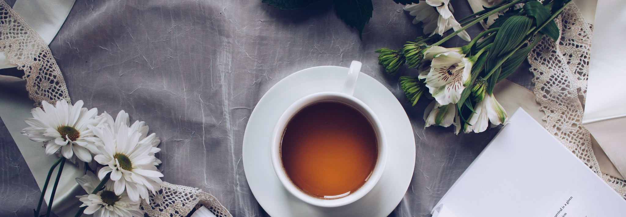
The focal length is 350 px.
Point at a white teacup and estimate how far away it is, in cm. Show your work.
Pixel: (341, 99)
Endpoints: (314, 203), (354, 61)
Apparent size = √((354 − 314)² + (203 − 61)²) = 148 px
True size ≈ 11.5 cm
Depth = focal length × true size ÷ apparent size = 350 × 11.5 ÷ 148 = 27.2 cm
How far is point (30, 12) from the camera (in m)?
0.320
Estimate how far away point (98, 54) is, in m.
0.335
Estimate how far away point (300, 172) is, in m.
0.310
